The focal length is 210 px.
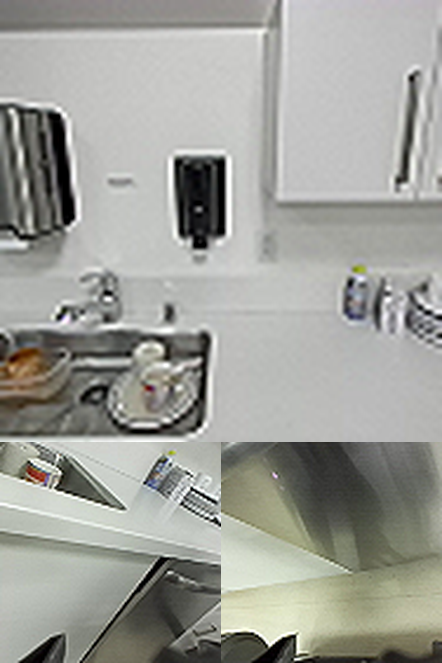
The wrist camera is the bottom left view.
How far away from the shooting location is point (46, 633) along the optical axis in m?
0.550

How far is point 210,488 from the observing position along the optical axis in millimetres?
1253

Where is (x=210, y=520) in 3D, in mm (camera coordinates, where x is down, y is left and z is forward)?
(-184, -575, 1278)

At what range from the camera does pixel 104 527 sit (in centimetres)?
36.0

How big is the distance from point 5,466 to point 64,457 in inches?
10.81

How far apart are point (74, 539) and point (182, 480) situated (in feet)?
3.142

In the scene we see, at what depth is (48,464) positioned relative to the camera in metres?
0.630

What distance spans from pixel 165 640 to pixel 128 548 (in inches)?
33.10

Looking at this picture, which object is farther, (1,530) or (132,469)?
(132,469)

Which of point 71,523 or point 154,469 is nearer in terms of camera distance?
point 71,523

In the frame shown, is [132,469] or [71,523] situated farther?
[132,469]

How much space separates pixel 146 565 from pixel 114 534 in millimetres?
204

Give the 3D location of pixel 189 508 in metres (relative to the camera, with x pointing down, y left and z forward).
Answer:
(-0.237, -0.426, 1.196)

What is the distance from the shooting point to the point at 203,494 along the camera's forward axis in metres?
1.223

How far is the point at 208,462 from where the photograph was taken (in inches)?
53.55

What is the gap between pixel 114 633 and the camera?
0.714 m

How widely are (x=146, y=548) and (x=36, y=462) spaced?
395mm

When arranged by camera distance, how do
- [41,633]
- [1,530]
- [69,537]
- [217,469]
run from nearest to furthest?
[1,530] < [69,537] < [41,633] < [217,469]

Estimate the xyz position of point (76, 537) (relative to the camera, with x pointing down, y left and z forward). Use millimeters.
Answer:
(-24, 55, 339)

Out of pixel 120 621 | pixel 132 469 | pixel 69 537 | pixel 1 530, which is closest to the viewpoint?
pixel 1 530

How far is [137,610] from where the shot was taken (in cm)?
66.7

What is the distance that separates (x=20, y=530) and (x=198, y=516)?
3.647ft

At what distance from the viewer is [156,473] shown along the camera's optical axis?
117.5 centimetres
